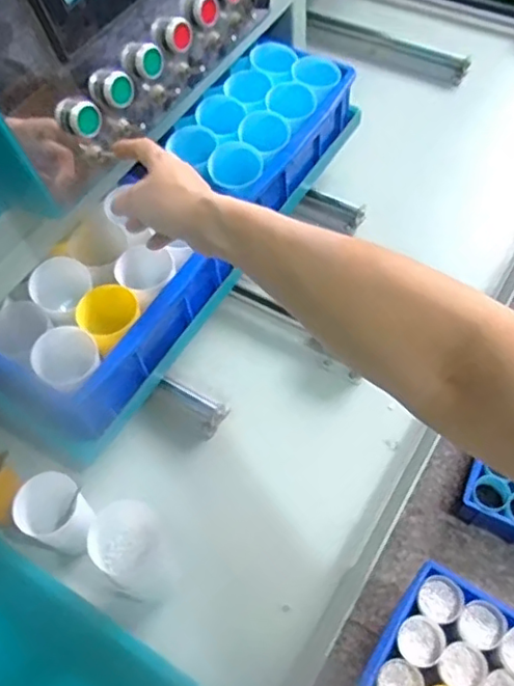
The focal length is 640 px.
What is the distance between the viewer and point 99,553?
22.75 inches

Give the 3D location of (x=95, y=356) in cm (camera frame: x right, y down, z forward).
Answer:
(-16.4, 1.4, 64.7)

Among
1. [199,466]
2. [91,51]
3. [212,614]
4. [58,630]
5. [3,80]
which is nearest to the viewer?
[3,80]

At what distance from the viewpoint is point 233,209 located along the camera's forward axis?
0.424 meters

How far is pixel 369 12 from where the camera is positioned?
42.86 inches

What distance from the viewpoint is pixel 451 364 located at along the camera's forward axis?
312 mm

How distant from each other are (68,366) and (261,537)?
10.65 inches

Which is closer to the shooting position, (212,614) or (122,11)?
(122,11)

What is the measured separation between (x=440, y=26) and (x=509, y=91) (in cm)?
16.9

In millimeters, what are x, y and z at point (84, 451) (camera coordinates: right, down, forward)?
(-187, 119, 694)

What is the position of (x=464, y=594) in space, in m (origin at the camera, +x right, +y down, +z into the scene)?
(0.290, 0.352, 0.893)

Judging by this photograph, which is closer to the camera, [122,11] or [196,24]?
[122,11]

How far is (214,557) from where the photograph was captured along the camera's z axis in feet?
2.198

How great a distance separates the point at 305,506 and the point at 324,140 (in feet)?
1.516

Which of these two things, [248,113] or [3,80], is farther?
[248,113]

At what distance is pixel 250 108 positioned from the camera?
0.781m

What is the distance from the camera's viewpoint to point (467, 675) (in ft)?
2.821

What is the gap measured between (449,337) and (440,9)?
983mm

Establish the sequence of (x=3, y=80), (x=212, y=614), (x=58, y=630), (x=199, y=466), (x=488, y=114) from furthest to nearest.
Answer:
1. (x=488, y=114)
2. (x=199, y=466)
3. (x=212, y=614)
4. (x=58, y=630)
5. (x=3, y=80)

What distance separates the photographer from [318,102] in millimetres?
790

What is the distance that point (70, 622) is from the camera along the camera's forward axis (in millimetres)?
586

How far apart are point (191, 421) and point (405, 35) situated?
74.8 centimetres

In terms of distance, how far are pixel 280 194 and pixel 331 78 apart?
0.156 m
